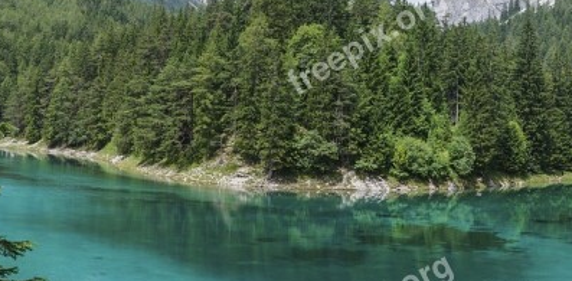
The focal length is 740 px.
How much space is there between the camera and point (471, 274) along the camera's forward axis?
4190 centimetres

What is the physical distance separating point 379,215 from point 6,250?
5254 cm

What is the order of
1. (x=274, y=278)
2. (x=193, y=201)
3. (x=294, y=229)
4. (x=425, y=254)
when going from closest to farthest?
(x=274, y=278)
(x=425, y=254)
(x=294, y=229)
(x=193, y=201)

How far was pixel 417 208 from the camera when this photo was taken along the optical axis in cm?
7270

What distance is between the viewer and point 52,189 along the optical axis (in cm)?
7604

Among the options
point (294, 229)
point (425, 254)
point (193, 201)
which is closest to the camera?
point (425, 254)

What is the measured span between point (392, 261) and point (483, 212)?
28.2 metres

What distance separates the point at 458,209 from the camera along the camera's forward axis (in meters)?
72.3

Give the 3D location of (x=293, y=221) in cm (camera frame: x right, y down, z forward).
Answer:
(73, 654, 6126)

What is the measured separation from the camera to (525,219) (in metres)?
64.9

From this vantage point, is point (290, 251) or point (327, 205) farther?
point (327, 205)

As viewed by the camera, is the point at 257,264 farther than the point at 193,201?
No

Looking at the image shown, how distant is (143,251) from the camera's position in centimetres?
4694

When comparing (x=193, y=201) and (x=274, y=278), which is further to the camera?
(x=193, y=201)

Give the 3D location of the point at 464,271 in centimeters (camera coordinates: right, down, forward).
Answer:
(1043, 768, 4260)

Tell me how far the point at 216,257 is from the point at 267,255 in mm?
2989

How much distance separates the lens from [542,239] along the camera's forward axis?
53861 mm

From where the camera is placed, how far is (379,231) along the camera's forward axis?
56.6m

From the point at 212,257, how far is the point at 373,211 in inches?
1059

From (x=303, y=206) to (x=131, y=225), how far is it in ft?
63.8

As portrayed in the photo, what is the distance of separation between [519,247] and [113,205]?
35.0 metres

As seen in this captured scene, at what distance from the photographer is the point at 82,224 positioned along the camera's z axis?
55.8 meters

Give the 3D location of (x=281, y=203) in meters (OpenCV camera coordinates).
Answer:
(-0.24, 6.09, 72.83)
